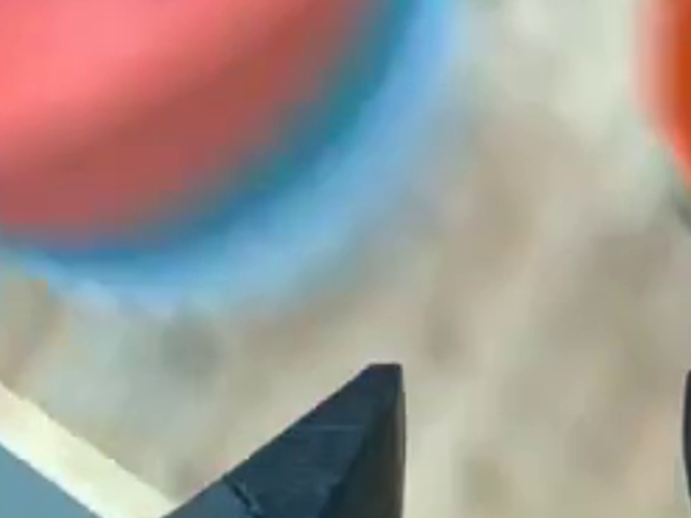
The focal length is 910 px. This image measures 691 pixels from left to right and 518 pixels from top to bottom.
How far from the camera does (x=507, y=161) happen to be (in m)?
0.281

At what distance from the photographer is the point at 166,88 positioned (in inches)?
7.09

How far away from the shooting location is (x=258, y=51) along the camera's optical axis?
183 millimetres

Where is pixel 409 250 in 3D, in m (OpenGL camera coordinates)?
(0.021, 0.003, -0.287)

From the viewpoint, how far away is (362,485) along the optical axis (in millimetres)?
83

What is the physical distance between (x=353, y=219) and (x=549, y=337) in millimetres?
73

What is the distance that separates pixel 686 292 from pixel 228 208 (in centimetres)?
12.5

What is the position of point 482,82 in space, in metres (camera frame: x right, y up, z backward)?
(0.046, 0.058, -0.297)

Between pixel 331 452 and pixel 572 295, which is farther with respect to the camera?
pixel 572 295

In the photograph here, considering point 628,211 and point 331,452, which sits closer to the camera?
point 331,452

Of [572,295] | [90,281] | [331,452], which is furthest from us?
[572,295]

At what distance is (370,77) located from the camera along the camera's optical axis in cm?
20.4

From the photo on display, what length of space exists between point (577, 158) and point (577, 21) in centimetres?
5.2

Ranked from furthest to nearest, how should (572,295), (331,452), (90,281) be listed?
(572,295)
(90,281)
(331,452)

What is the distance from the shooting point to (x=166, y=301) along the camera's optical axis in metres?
0.231

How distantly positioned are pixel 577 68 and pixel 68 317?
0.657 ft

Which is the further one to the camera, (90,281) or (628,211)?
(628,211)

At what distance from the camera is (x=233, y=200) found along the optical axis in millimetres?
204

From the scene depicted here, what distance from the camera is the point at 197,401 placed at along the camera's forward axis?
0.995 ft

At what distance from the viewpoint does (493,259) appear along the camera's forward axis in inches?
10.68

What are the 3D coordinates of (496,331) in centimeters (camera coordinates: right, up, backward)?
(4.5, -2.1, -26.3)

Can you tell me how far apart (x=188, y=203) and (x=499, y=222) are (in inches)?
4.30

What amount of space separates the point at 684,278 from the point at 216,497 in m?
0.196
